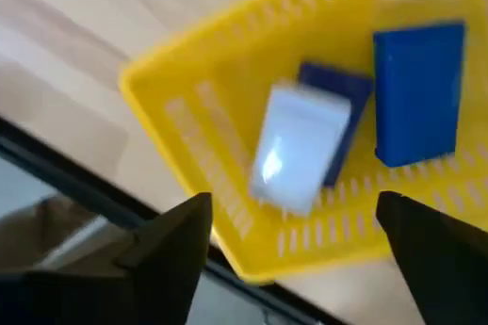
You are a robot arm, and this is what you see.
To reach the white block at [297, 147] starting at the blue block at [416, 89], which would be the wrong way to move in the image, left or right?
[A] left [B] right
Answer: B
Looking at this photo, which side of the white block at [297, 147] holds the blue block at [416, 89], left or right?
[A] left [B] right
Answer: B
